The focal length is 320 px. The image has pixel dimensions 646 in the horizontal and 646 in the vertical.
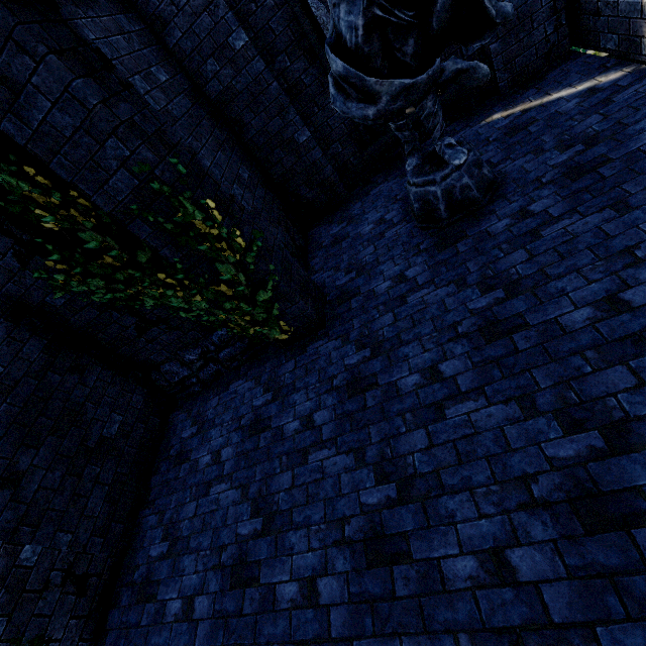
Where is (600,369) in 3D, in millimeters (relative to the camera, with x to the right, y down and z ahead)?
(2024, 343, 2359)

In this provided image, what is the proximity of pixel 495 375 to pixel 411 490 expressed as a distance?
3.91ft

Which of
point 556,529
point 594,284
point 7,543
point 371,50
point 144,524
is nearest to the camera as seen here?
point 556,529

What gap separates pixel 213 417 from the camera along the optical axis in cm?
482

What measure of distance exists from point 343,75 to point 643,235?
3.06 meters

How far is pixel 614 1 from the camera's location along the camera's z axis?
3.86 meters

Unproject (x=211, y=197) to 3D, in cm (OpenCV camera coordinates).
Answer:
(-117, -132, 340)

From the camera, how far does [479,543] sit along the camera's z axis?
2.19 m

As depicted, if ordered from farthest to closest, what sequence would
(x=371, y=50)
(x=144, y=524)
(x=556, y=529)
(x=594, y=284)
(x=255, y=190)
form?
1. (x=255, y=190)
2. (x=144, y=524)
3. (x=371, y=50)
4. (x=594, y=284)
5. (x=556, y=529)

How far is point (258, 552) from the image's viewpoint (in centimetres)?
312

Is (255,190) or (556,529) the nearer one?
(556,529)

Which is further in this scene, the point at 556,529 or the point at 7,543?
the point at 7,543

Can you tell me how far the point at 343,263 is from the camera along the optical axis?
203 inches

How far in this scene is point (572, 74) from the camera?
4516 millimetres

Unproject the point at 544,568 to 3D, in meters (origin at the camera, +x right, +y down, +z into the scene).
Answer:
(1.34, 1.48, 1.95)

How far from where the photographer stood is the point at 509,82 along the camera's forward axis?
5.05 meters

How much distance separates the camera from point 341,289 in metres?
4.79

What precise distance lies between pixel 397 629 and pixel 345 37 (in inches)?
190

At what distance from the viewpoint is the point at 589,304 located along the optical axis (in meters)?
2.66

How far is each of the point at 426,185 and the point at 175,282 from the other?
3.29m

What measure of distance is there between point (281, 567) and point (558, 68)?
7369 millimetres

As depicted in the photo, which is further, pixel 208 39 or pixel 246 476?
pixel 208 39

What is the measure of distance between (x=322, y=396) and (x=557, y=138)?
4255 millimetres
